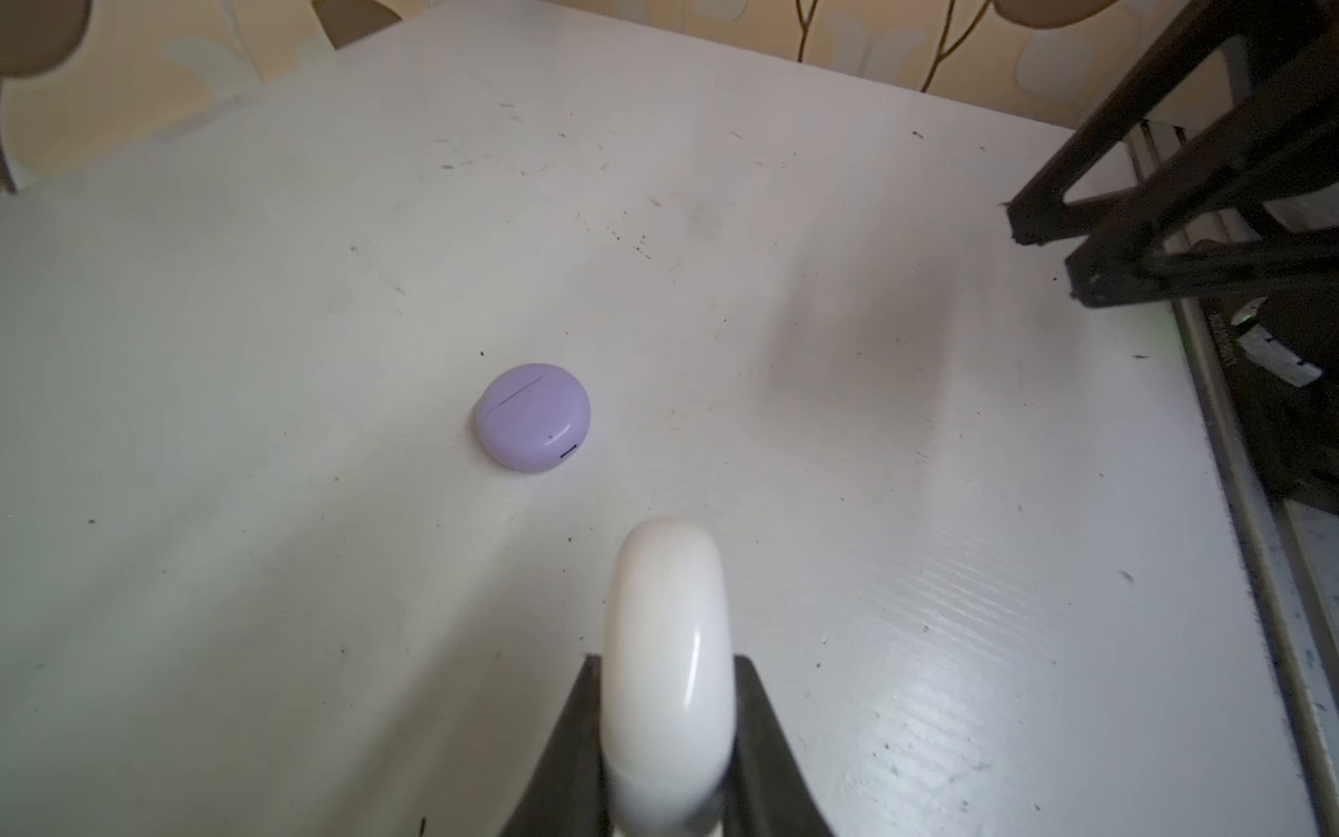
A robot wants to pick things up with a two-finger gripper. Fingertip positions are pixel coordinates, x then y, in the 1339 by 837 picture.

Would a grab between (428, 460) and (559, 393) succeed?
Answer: No

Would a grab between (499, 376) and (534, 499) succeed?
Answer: Yes

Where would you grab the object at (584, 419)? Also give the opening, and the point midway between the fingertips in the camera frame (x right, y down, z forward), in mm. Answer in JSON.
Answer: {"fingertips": [[458, 451], [610, 401]], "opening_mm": 71, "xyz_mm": [-61, 4, 217]}

